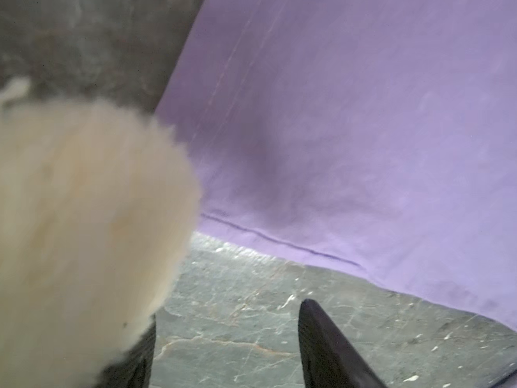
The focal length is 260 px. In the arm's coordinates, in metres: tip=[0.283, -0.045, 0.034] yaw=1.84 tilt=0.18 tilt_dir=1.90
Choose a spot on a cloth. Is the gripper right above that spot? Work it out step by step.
Cloth: pixel (382, 106)
Where the gripper would land: (214, 262)
Error right in the picture ≈ 0.063 m
Error up in the picture ≈ 0.066 m
Picture right, in the arm's axes = (cos(yaw), sin(yaw)) = (cos(1.84), sin(1.84)) = (-0.266, 0.964)
Picture up, in the arm's axes = (-sin(yaw), cos(yaw)) = (-0.964, -0.266)
Move = error right · picture right + error up · picture up = 0.063 · (-0.266, 0.964) + 0.066 · (-0.964, -0.266) = (-0.080, 0.043) m
New position = tip + move = (0.283, -0.045) + (-0.080, 0.043) = (0.203, -0.002) m
Distance to move = √((-0.080)² + 0.043²) = 0.091 m
Lined up (within 0.02 m)? 0.091 ≥ 0.02, so no
